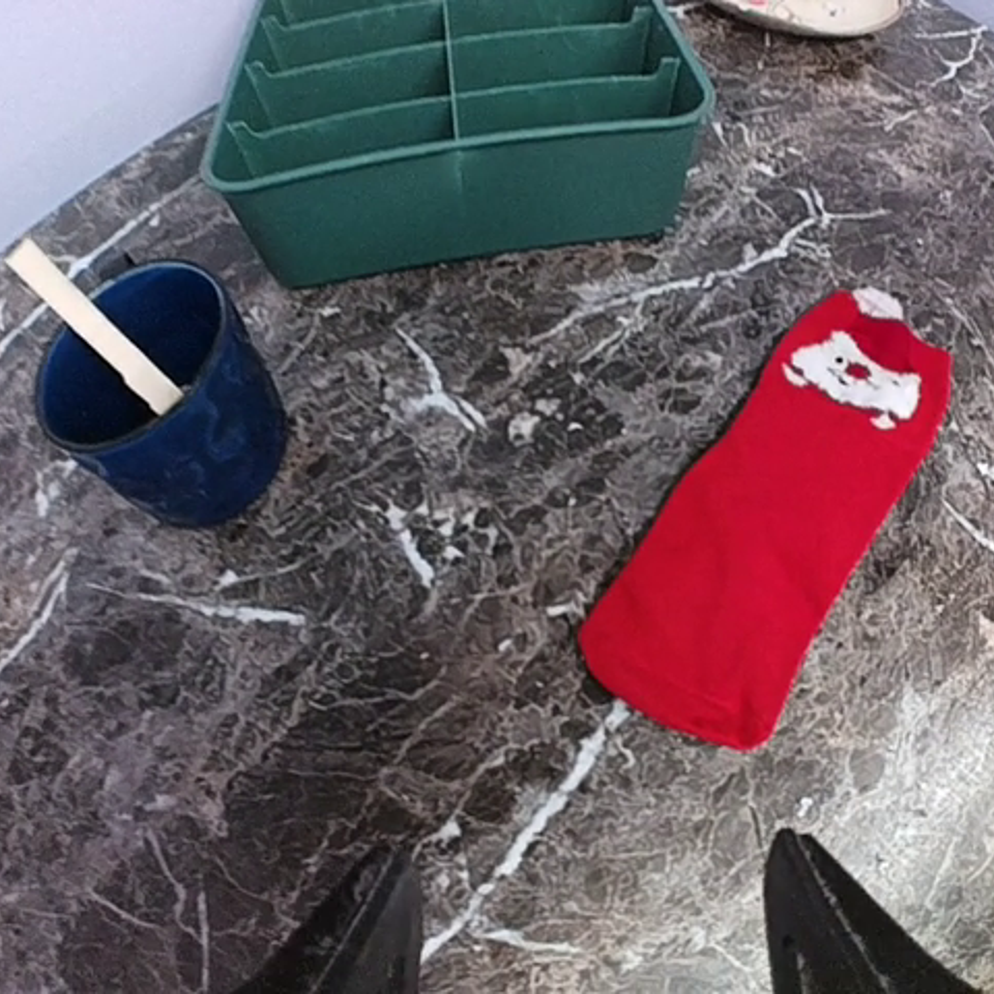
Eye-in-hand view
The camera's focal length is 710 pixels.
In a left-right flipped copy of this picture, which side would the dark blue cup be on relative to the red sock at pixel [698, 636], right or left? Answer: right
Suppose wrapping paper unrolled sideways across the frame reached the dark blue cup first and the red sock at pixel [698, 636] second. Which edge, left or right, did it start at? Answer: left
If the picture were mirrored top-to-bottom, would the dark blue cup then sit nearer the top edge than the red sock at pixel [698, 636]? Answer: no
